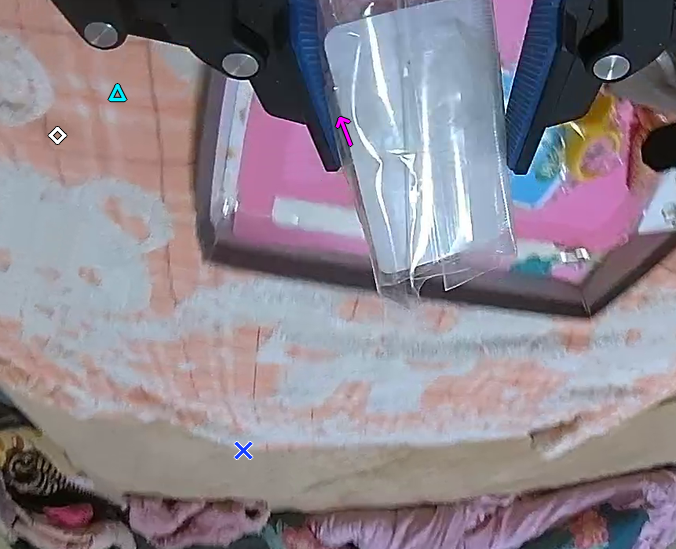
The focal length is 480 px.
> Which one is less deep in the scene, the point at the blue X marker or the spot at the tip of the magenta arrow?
The spot at the tip of the magenta arrow
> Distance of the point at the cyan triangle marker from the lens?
9.0 inches
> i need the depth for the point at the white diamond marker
9.9 inches
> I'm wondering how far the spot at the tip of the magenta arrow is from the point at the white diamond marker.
8.8 inches
